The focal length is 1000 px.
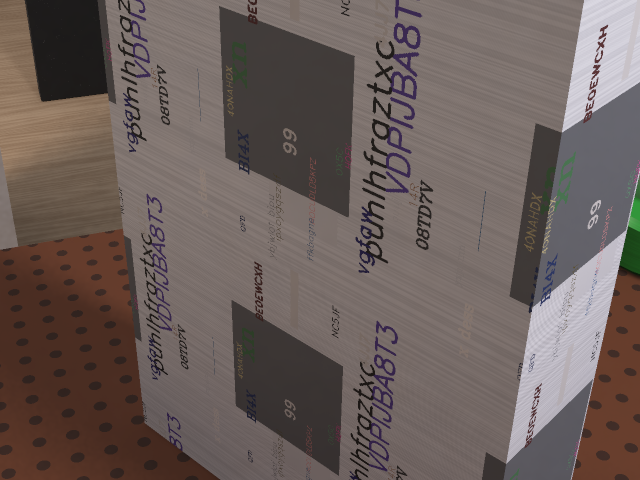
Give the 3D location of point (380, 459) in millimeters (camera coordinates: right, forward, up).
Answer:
(22, 358, -78)

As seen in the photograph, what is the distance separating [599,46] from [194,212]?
17.6 centimetres

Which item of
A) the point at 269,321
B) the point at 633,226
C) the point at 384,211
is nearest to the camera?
the point at 384,211

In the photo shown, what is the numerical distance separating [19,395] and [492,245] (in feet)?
0.977

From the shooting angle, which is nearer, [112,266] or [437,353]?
[437,353]

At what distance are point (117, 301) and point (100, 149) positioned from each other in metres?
1.690

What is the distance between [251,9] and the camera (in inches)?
12.10

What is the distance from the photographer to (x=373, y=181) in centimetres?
30.2

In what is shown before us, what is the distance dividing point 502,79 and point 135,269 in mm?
215

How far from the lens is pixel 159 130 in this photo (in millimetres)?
368

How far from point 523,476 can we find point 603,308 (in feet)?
0.201

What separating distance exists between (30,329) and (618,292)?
0.326m

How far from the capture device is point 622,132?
0.279 metres

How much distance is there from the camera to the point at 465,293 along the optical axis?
295 mm

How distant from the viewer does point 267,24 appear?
1.001ft

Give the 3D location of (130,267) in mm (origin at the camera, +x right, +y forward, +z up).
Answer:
(-80, 424, -12)

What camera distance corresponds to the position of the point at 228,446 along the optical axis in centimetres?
43.0

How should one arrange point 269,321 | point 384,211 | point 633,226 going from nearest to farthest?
point 384,211
point 269,321
point 633,226

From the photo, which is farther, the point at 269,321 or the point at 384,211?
the point at 269,321

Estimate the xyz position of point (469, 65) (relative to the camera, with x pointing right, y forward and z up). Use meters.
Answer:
(0.039, 0.260, 0.045)

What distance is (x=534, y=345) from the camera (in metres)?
0.292

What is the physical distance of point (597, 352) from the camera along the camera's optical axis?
339mm
